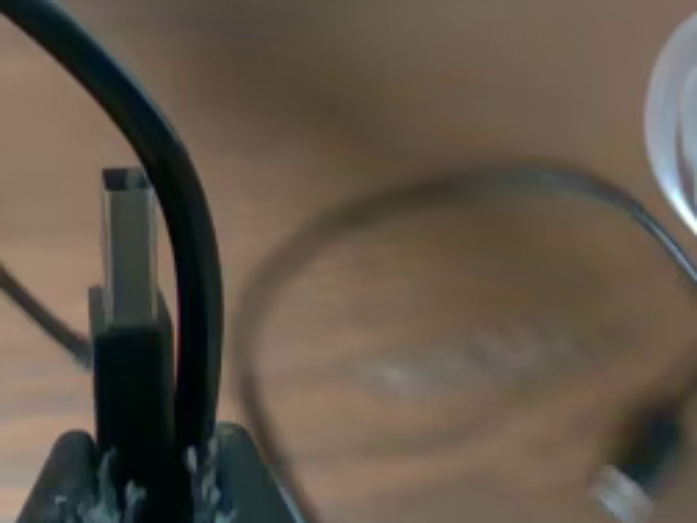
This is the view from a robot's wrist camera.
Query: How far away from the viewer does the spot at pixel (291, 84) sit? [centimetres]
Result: 36 cm.
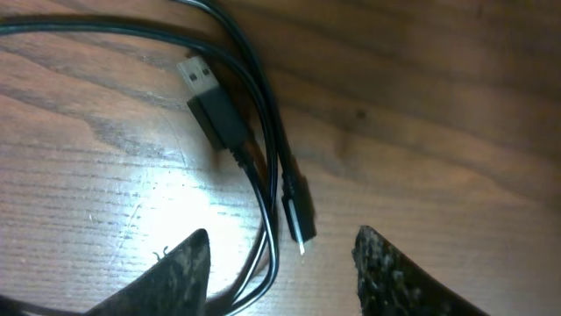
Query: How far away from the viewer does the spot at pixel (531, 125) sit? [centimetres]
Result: 13 cm.
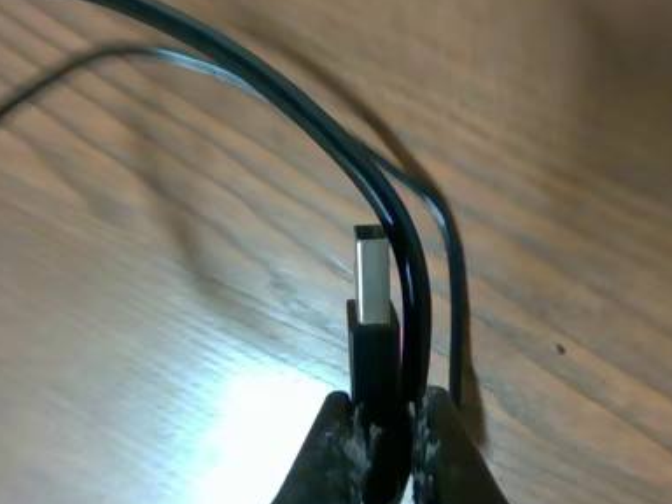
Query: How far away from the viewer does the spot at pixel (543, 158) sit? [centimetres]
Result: 19 cm.
